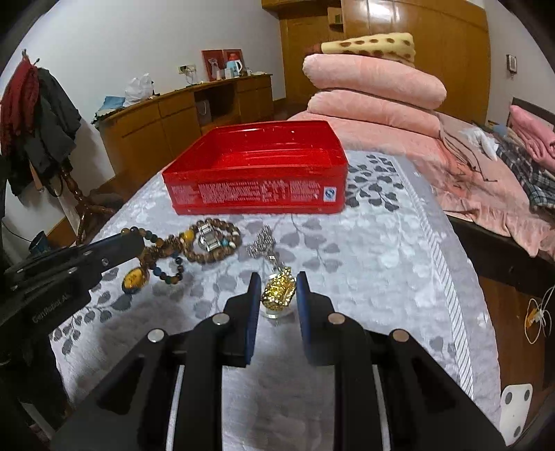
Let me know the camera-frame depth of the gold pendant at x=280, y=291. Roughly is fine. I'd estimate 12cm.
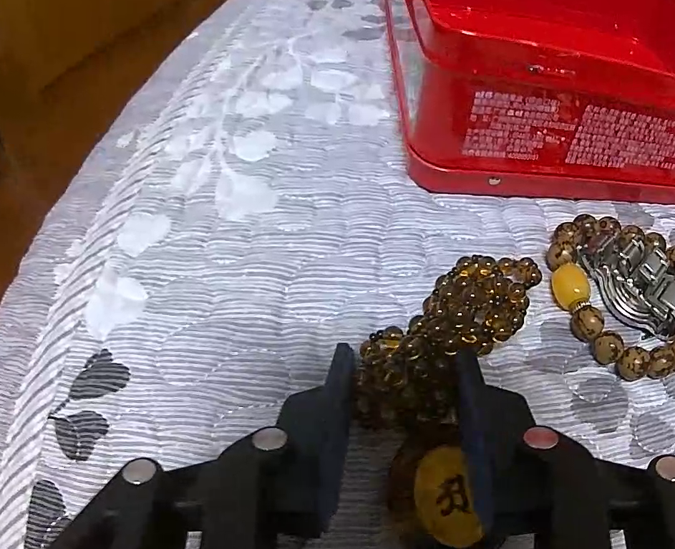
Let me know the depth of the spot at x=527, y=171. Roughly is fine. I'd estimate 16cm.
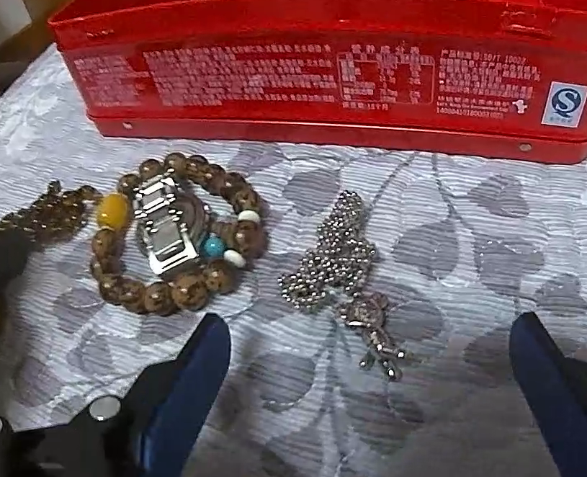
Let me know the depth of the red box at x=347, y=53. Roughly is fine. I'd estimate 14cm.
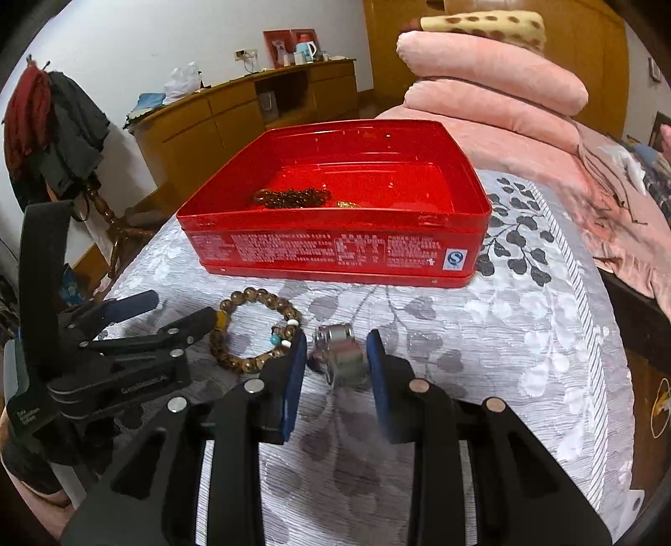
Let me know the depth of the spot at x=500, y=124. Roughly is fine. I'd estimate 58cm.
